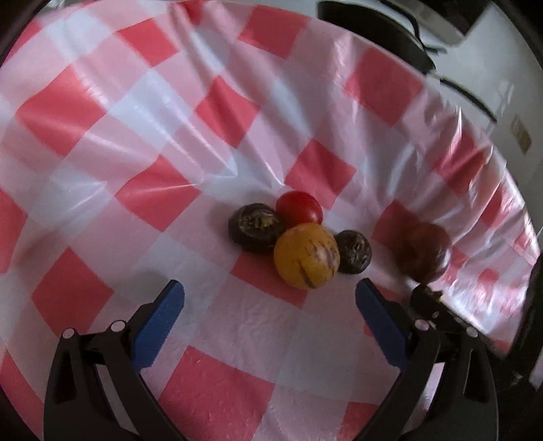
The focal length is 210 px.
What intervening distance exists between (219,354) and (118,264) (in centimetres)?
8.6

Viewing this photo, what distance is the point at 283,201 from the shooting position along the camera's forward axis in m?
0.163

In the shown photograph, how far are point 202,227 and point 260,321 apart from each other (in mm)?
80

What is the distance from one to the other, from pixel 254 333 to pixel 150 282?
7.3 centimetres

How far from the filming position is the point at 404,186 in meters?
0.181

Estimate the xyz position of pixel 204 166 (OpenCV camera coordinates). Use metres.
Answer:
(-0.060, -0.051, 0.175)

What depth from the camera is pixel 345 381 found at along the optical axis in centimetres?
10.7

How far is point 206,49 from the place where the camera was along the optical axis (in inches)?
5.66

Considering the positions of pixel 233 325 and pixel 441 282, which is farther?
pixel 441 282

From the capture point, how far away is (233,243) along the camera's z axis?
153 mm

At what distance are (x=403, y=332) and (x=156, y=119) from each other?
0.660 feet

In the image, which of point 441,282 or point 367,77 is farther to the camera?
point 441,282

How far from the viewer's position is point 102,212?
0.124 m

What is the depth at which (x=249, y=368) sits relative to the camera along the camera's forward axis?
10.0 cm

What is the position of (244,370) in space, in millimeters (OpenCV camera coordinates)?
(-15, 85, 98)

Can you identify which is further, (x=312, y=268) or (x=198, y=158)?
(x=198, y=158)

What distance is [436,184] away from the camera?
0.524ft
